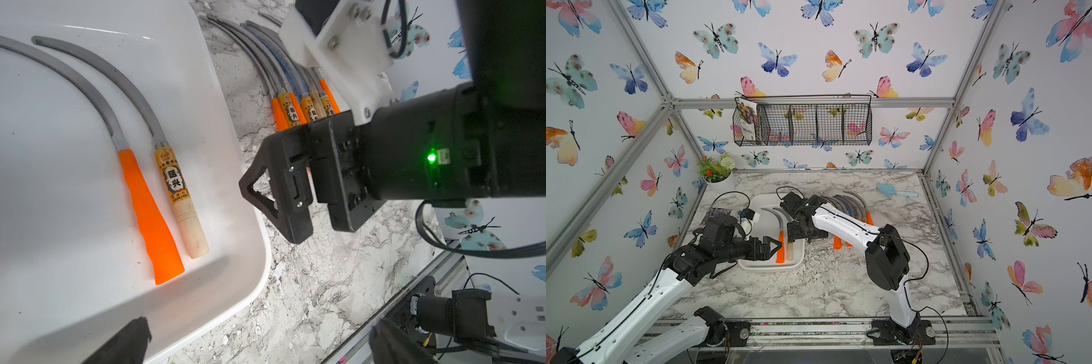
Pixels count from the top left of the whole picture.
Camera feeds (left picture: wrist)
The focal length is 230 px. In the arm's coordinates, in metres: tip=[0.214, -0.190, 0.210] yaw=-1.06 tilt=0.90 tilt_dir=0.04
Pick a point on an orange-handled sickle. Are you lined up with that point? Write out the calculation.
Orange-handled sickle: at (149, 217)
Spot straight below the gripper: (167, 293)
Offset right in the image: about -0.031 m
Offset up in the image: about 0.075 m
Image right, in the arm's axes = (cos(yaw), sin(yaw)) = (cos(-1.06), sin(-1.06)) = (0.489, -0.872)
Image up, in the arm's axes = (-sin(yaw), cos(yaw)) = (0.872, 0.489)
Move = offset right * image right + offset up * image up = -0.031 * (0.489, -0.872) + 0.075 * (0.872, 0.489) = (0.050, 0.064) m
New position = tip + move = (0.214, -0.190) + (0.050, 0.064) = (0.264, -0.126) m
Length of the move = sqrt(0.050^2 + 0.064^2) = 0.081 m
Lined up (within 0.02 m)? 0.081 >= 0.02, so no
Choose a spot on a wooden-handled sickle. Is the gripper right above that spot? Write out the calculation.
Wooden-handled sickle: at (180, 200)
Spot straight below the gripper: (167, 293)
Offset right in the image: about -0.001 m
Offset up in the image: about 0.097 m
Image right, in the arm's axes = (cos(yaw), sin(yaw)) = (cos(-1.06), sin(-1.06)) = (0.489, -0.872)
Image up, in the arm's axes = (-sin(yaw), cos(yaw)) = (0.872, 0.489)
Move = offset right * image right + offset up * image up = -0.001 * (0.489, -0.872) + 0.097 * (0.872, 0.489) = (0.084, 0.048) m
New position = tip + move = (0.214, -0.190) + (0.084, 0.048) = (0.298, -0.142) m
Length of the move = sqrt(0.084^2 + 0.048^2) = 0.097 m
Lined up (within 0.02 m)? 0.097 >= 0.02, so no
